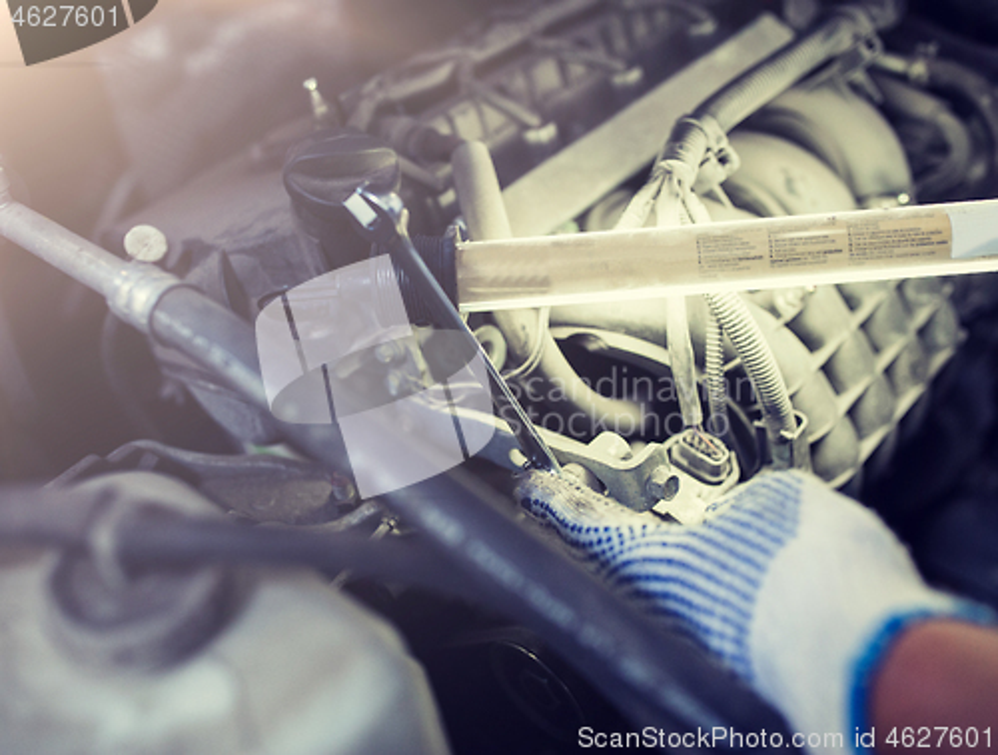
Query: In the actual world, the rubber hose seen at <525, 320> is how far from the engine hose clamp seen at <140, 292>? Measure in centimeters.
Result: 19.9
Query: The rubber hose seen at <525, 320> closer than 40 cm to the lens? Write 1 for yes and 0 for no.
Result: 0
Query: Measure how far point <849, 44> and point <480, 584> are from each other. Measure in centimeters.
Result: 53.4
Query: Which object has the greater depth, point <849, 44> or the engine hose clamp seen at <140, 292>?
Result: point <849, 44>
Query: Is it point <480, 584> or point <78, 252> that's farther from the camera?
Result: point <78, 252>
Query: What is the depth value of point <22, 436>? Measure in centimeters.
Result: 57.6
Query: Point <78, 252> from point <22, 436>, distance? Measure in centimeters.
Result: 17.2
